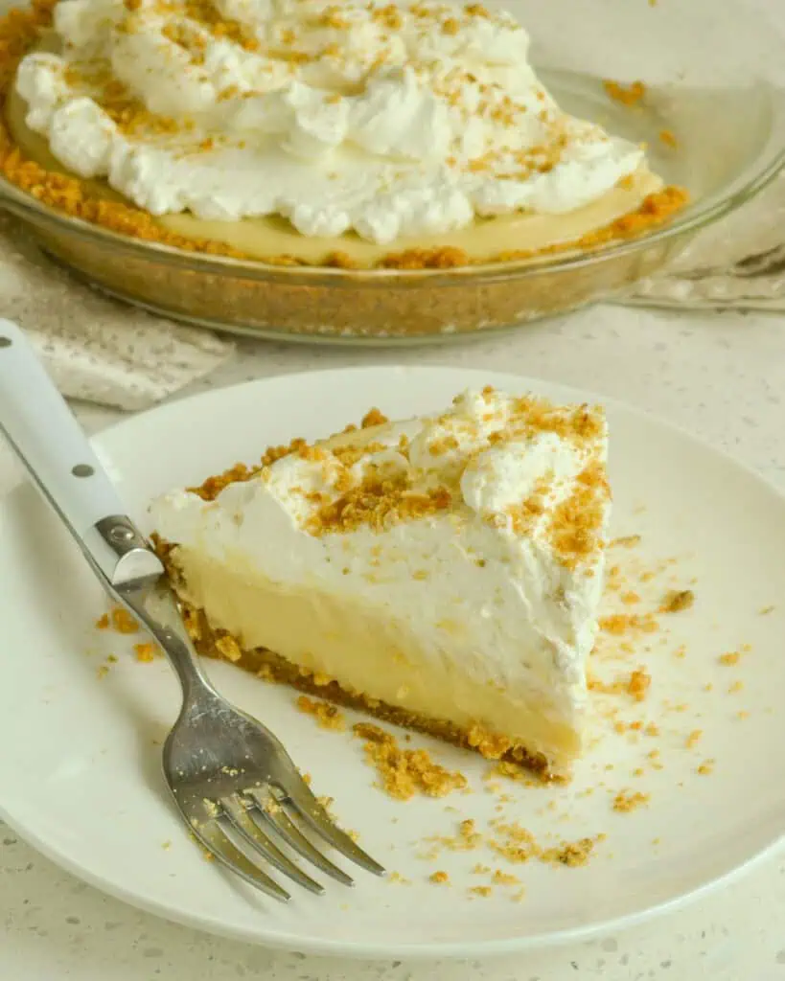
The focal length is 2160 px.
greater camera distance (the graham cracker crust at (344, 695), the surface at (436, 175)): The surface at (436, 175)
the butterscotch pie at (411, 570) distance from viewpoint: 523mm
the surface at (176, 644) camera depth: 528mm
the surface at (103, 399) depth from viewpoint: 670mm
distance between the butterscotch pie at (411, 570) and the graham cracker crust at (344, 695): 40mm
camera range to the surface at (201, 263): 652mm
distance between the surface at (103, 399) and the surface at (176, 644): 161mm
